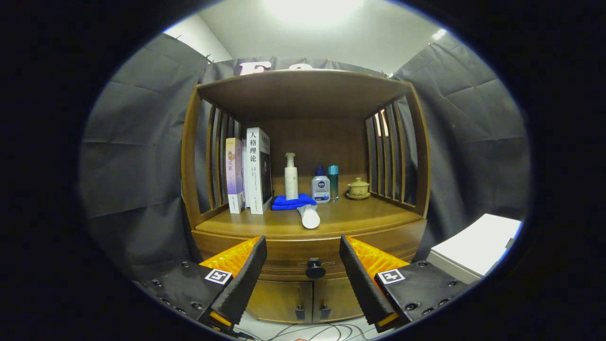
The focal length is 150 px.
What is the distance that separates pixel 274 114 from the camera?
1.751 ft

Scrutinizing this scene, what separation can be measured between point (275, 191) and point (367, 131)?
0.461m

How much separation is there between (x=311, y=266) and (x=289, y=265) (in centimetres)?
5.2

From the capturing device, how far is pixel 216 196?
41.7 centimetres

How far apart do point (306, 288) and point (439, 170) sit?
1.096 m

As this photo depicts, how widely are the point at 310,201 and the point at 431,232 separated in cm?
93.4

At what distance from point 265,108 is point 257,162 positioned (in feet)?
0.756

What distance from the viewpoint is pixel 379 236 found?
0.263m

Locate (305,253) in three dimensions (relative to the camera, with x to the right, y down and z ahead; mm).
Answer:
(-1, 165, 261)

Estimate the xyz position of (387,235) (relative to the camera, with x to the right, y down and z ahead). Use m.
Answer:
(0.164, 0.136, 0.264)

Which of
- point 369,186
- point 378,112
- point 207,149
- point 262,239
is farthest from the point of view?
point 369,186

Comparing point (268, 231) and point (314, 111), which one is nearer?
point (268, 231)

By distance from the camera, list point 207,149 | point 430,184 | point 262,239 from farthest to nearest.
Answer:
point 207,149 > point 430,184 > point 262,239

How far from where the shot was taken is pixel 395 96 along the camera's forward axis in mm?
349

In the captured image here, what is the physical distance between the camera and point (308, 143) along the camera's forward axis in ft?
1.974

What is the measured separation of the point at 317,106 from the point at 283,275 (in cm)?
55.9

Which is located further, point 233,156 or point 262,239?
point 233,156

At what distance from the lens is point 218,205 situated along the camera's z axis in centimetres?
40.4

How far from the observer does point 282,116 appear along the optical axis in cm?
55.5

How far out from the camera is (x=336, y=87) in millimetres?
343

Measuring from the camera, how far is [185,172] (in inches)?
10.00

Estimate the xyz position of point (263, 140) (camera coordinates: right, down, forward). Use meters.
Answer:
(-0.132, -0.130, 0.460)

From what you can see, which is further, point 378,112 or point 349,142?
point 349,142
